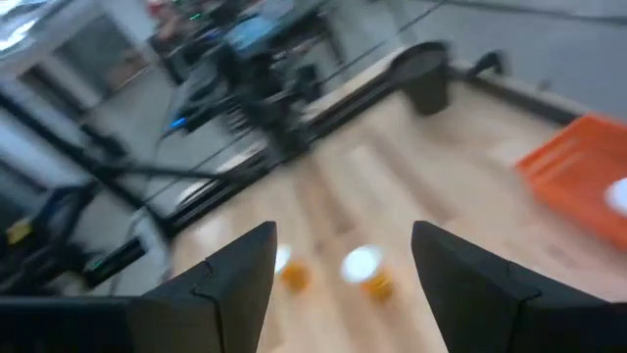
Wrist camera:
For the TCP to aim directly at the white cap near column 362, row 261, the required in-plane correction is five centimetres to the right and seventeen centimetres down.
The remaining forward travel before the fingers are even with the white cap near column 362, row 261 is twenty-three centimetres.
To line the gripper up with the orange basket near column 571, row 171, it needs to move thirty-one centimetres to the right.
The fingertips would come level with the orange basket near column 571, row 171 after a forward move of twenty-seven centimetres.
